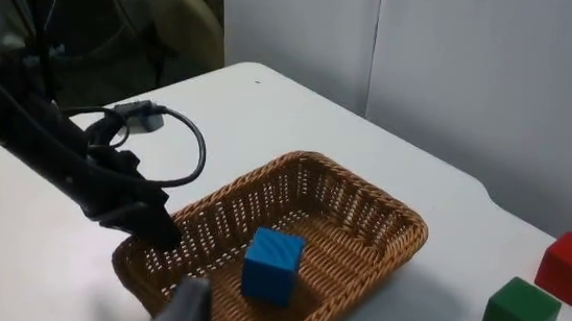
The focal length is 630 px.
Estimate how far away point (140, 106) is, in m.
0.590
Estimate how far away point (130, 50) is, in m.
2.997
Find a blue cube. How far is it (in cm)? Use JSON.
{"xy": [271, 265], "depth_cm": 61.9}
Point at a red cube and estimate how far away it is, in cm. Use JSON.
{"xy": [557, 269], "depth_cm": 67.3}
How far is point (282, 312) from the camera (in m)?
0.641
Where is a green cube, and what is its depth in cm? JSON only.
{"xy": [517, 316], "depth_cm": 59.5}
